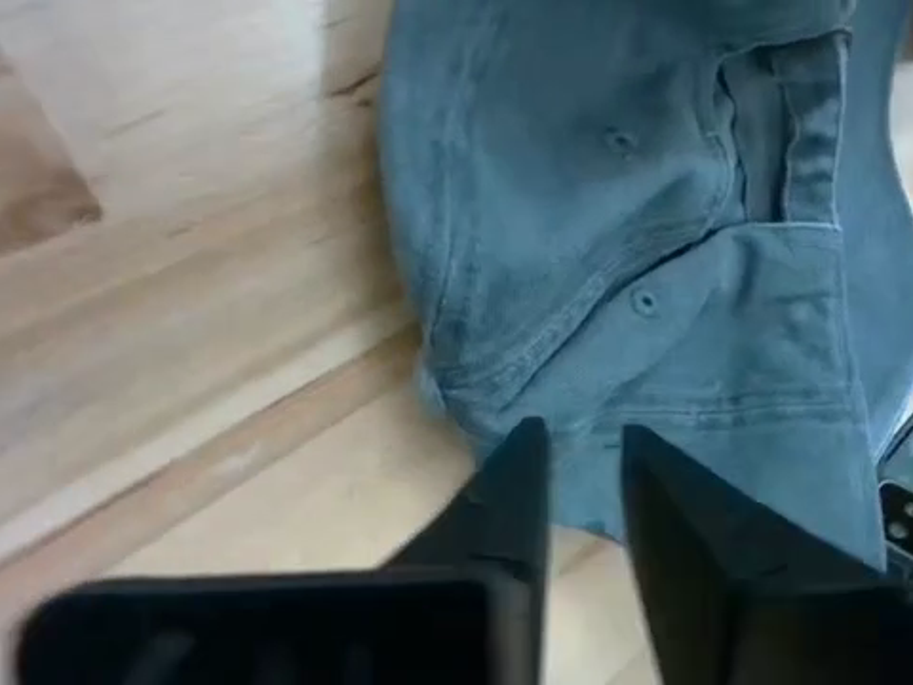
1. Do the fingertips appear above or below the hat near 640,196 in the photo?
Below
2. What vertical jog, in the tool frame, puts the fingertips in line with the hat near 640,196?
Up by 3.8 centimetres
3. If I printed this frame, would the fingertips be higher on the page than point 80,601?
Yes
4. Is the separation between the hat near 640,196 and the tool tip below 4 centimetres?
No
